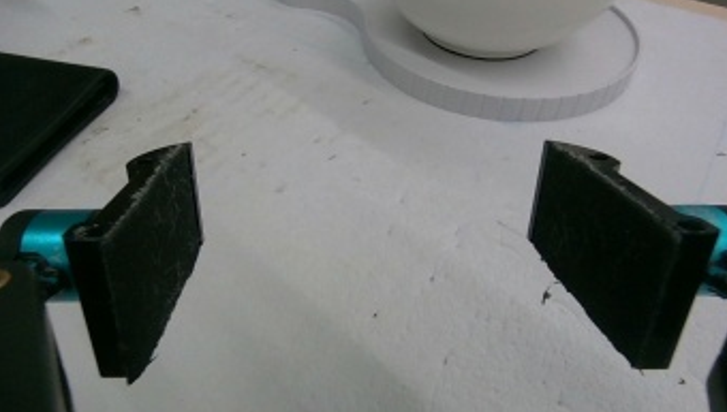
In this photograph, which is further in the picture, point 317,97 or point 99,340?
point 317,97

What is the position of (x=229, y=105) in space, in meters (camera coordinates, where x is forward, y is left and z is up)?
(0.253, 0.075, 0.056)

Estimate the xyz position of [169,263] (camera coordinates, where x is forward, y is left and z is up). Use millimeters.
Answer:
(91, 39, -12)

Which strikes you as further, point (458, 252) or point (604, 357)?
point (458, 252)

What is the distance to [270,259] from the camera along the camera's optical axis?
184 millimetres

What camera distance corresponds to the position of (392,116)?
249 mm

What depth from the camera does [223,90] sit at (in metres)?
0.262

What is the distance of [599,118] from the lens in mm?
253

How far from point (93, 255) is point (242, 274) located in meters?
0.115

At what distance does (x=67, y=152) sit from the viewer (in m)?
0.224

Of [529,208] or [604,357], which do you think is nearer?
[604,357]

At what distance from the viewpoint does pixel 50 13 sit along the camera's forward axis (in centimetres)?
32.5

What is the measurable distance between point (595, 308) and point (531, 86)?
0.180 m

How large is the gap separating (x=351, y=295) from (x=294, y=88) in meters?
0.140

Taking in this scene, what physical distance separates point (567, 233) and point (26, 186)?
0.228 m

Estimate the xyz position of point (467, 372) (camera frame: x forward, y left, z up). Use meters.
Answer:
(0.157, -0.034, -0.055)

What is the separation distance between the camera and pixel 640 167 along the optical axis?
8.94 inches

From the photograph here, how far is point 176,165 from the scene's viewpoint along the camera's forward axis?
0.320 ft

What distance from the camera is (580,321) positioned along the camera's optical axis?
0.563 ft

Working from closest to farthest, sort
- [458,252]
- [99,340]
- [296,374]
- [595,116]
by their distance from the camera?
1. [99,340]
2. [296,374]
3. [458,252]
4. [595,116]

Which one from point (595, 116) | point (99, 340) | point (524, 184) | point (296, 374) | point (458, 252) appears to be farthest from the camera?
point (595, 116)

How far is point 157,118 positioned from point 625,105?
0.837 feet

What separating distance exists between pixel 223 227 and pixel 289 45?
0.154 meters
